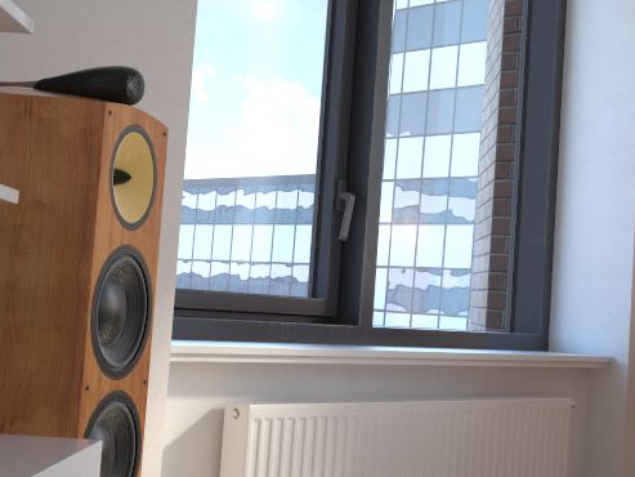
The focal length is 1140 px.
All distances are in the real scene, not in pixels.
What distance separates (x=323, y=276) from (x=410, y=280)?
0.44m

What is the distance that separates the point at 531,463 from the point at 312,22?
155cm

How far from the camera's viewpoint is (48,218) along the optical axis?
179cm

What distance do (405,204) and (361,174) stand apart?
1.08ft

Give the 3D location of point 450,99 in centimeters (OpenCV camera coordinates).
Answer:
(47, -49, 399)

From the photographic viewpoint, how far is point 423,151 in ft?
12.8

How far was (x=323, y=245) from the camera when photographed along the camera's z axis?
3543mm

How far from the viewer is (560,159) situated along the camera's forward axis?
422 cm

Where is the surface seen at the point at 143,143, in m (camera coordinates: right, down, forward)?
(-0.29, -0.16, 1.94)

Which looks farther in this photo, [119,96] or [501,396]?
[501,396]

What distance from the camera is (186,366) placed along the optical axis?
2.82m

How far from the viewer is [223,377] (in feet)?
9.52

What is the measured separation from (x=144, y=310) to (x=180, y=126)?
2.46 ft

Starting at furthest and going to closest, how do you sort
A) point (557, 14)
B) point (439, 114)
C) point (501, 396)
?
point (557, 14) > point (439, 114) > point (501, 396)

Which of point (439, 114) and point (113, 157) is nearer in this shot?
point (113, 157)

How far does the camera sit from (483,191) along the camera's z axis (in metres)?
4.12

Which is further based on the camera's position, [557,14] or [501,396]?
[557,14]

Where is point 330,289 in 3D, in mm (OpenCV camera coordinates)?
(41, 157, 3527)

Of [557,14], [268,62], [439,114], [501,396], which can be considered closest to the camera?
[268,62]

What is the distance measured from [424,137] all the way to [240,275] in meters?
0.93

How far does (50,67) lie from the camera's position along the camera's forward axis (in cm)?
240

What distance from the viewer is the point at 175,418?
2803 mm

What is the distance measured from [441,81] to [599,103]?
623mm
